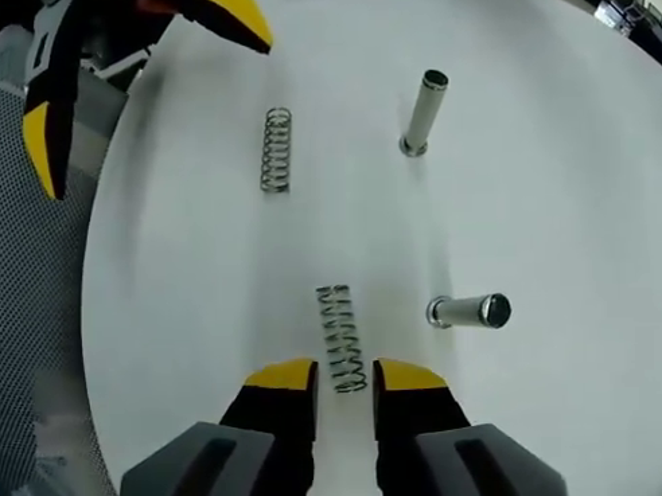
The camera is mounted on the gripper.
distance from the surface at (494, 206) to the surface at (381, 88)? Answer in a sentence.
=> Measured in 3D, the distance from the surface at (494, 206) to the surface at (381, 88) is 0.106 metres.
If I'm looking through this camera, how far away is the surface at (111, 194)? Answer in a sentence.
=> As far as I can tell, the surface at (111, 194) is 0.161 metres from the camera.
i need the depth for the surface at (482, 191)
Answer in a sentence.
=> The distance from the camera to the surface at (482, 191) is 0.147 metres.
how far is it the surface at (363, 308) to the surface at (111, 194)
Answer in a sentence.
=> A straight line from the surface at (363, 308) to the surface at (111, 194) would be 0.192 metres long.
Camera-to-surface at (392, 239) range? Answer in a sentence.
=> The camera depth at the surface at (392, 239) is 0.143 metres.
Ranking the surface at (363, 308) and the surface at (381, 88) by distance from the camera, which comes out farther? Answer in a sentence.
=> When the surface at (363, 308) and the surface at (381, 88) are compared by camera distance, the farther is the surface at (381, 88).
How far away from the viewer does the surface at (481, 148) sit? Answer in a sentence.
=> The camera sees the surface at (481, 148) at a depth of 0.154 metres.
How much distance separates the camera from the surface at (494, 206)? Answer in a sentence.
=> The surface at (494, 206) has a depth from the camera of 0.145 metres.
